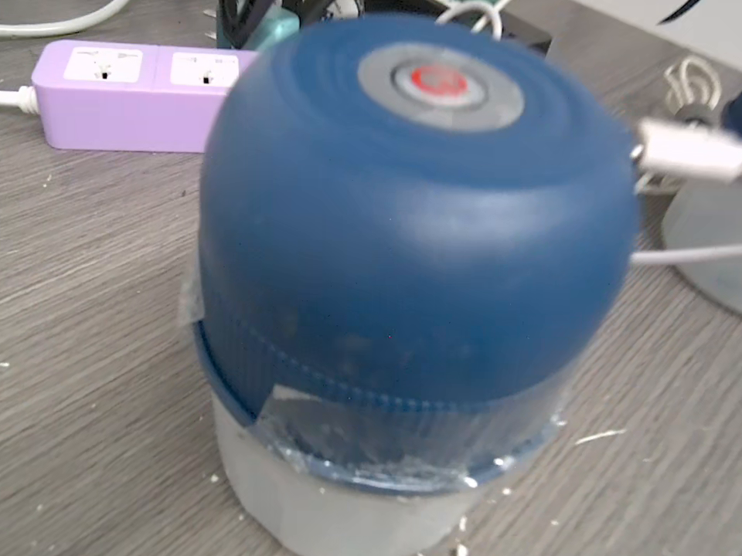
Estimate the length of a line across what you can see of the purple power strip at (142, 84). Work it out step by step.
Physical size ≈ 5.2 cm
Opposite edges: (138, 150), (145, 45)
Size in the image = √((145 − 138)² + (150 − 45)²) = 105 px
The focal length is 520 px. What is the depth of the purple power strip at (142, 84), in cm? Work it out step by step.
Distance from the camera = focal length × physical size / size in the image = 520 × 5.2 / 105 = 25.8 cm
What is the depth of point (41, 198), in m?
0.234
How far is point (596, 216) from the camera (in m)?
0.077
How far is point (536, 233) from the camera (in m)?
0.073
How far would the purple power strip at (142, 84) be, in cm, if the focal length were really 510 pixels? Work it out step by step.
Distance from the camera = focal length × physical size / size in the image = 510 × 5.2 / 105 = 25.3 cm
